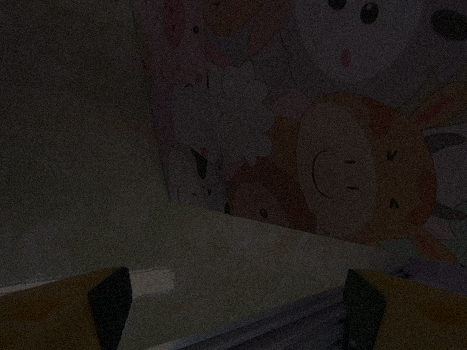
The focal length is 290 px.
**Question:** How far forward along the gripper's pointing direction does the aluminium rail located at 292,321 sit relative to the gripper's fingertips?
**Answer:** 14.0 cm

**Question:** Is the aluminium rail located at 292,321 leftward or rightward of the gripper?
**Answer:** right

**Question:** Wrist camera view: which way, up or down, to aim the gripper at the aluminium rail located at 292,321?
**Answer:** down

